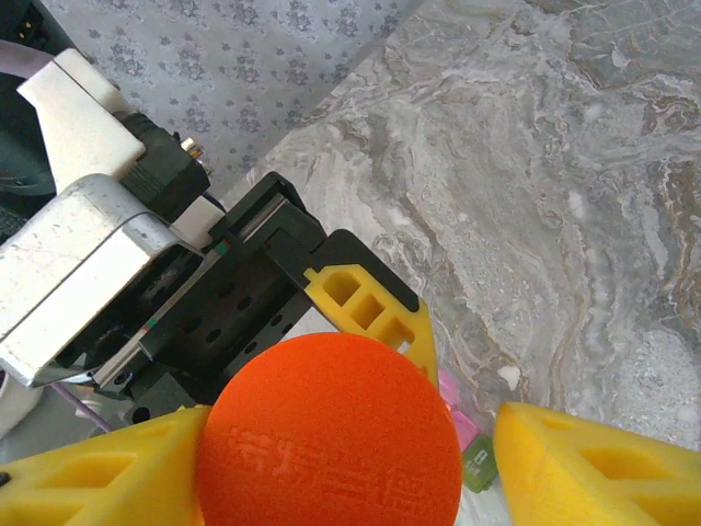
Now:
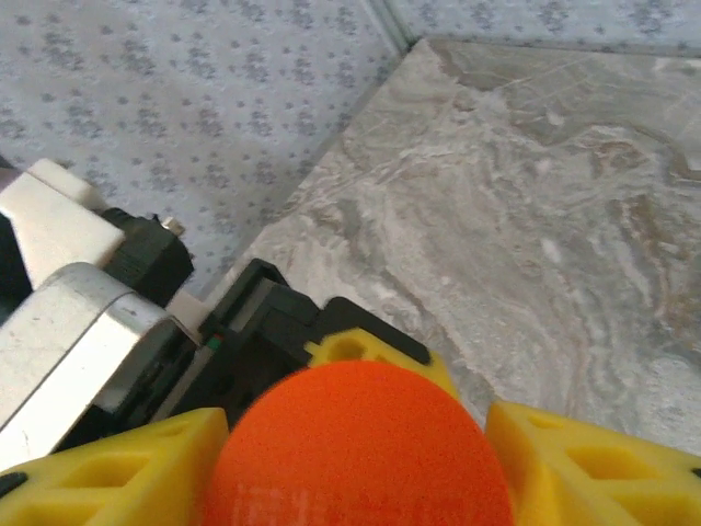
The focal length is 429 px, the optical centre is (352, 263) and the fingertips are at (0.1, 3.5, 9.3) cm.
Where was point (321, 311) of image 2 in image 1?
[326, 240]
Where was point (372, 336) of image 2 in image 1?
[369, 275]
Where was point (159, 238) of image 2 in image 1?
[177, 159]
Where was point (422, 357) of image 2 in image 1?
[411, 305]
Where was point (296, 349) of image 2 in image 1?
[296, 272]
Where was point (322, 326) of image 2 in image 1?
[324, 255]
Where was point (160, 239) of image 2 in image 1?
[178, 160]
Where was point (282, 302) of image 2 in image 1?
[290, 224]
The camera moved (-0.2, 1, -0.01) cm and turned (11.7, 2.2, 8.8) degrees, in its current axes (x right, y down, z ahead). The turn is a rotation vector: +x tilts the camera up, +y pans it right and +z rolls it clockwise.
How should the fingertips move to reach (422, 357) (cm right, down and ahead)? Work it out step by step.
Match in image 1: (411, 305)
Lens distortion: small
Corrected for the turn = (411, 305) rotated by (-11.7, -2.2, -8.8) degrees = (409, 387)
Shift in y = 387 - 357 = 30 px
Pixels from centre = 387 - 263 = 124 px
Depth = (focal length * move down - pixels from centre * move ahead) / shift = (429 * 1 - 124 * (-0.01)) / 30 = (429 - (-1.24)) / 30 = 430.24 / 30 = 14.3 cm
Right of the camera = (x - centre x) * depth / focal length = (422 - 352) * 14.3 / 429 = 2.3 cm
Down from the camera = (y - centre y) * depth / focal length = (357 - 263) * 14.3 / 429 = 3.1 cm
From the fingertips = (right, down, depth) - fingertips = (2.3, 3.1, 14.3) - (0.1, 3.5, 9.3) = (2.2, -0.4, 5.0) cm
Is that point where the fingertips would close? no
